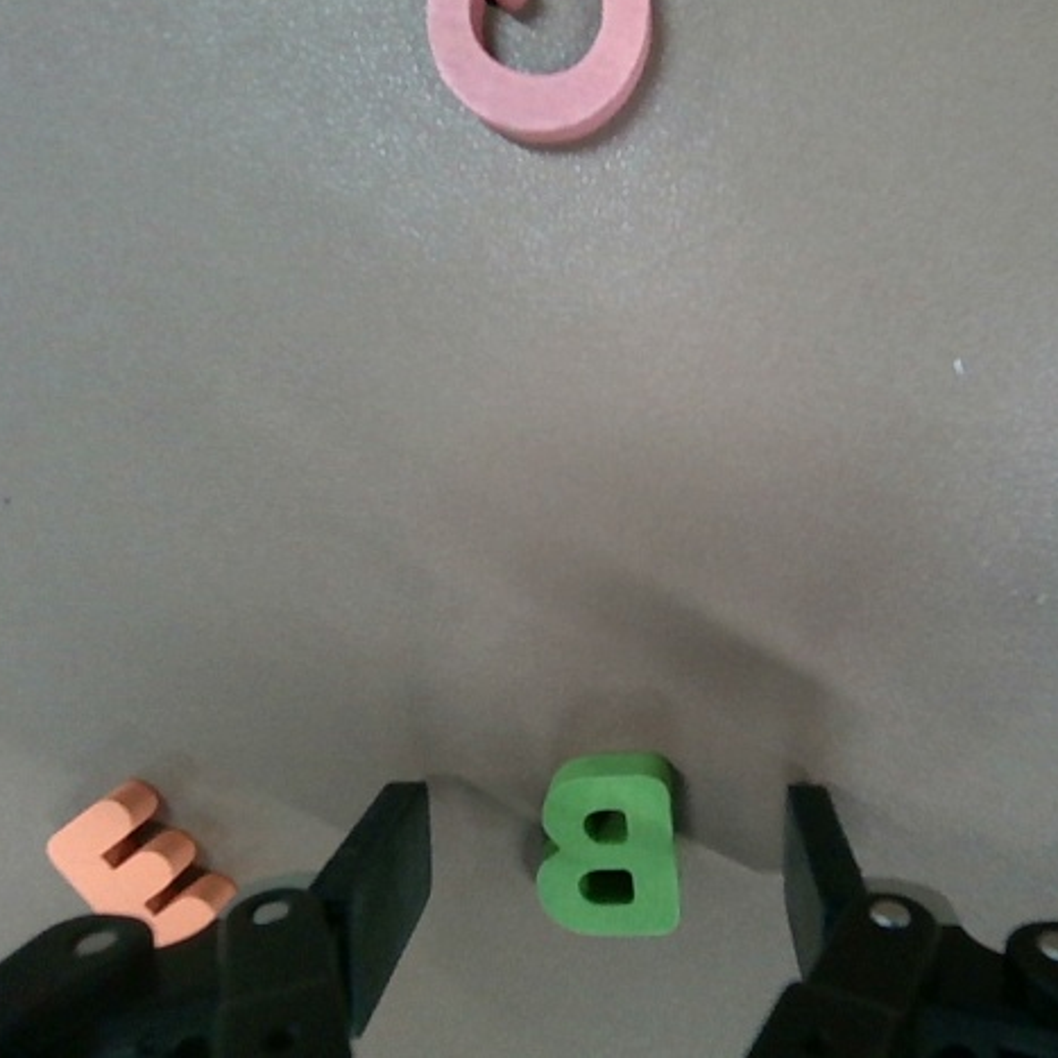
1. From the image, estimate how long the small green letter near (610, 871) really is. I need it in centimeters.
3.2
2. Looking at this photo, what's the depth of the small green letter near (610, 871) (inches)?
6.3
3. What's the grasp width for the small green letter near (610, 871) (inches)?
0.8
